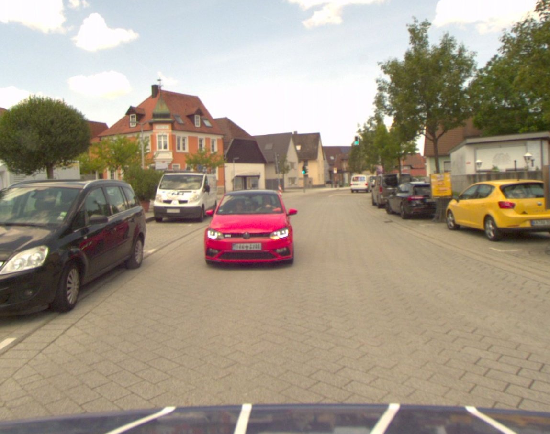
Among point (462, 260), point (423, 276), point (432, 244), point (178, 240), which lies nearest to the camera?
point (423, 276)

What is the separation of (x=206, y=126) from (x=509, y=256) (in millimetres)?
47751

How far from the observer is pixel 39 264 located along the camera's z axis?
15.2 feet

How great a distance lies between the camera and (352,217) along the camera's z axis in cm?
2030

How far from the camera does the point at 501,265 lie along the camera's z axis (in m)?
8.68

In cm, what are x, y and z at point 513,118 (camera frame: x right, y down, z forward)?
(2450, -1034, 4638)

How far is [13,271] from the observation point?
4.59 metres

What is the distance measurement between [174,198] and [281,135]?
186 feet

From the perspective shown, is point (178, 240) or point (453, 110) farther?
point (453, 110)

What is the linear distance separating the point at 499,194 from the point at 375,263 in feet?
12.6

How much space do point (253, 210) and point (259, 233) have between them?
3.89 metres

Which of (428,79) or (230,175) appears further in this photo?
(230,175)

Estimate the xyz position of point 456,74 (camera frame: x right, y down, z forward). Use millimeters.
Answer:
(5585, -4439, 13646)

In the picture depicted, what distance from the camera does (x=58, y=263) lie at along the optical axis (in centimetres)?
487

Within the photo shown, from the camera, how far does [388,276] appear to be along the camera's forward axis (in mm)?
7921

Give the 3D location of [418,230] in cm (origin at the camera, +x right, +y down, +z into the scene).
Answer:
(453, 40, 1438)

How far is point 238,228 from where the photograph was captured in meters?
7.97

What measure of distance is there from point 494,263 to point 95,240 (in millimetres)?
7340

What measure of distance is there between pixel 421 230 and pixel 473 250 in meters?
3.90

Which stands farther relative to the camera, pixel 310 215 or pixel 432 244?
pixel 310 215

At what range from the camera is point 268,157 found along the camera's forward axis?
224 ft

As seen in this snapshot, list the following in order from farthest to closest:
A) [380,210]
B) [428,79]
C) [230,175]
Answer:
[230,175], [380,210], [428,79]

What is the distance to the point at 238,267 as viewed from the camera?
8691mm
